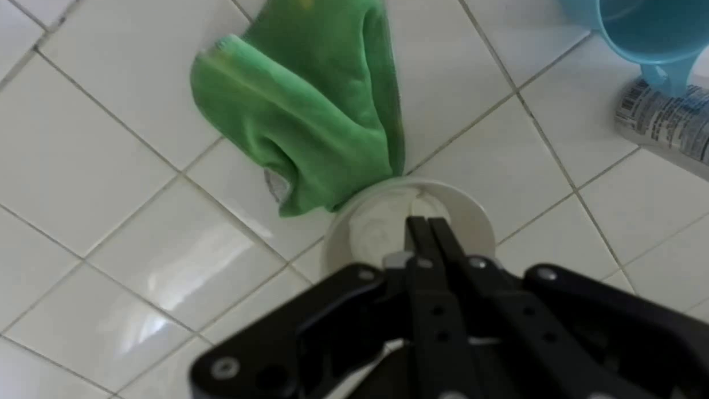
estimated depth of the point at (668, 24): 26.1 centimeters.
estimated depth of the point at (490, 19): 28.0 centimeters.
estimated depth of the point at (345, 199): 30.8 centimeters.
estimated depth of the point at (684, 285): 42.3 centimeters.
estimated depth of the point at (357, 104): 27.7 centimeters.
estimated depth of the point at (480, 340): 9.8 centimeters.
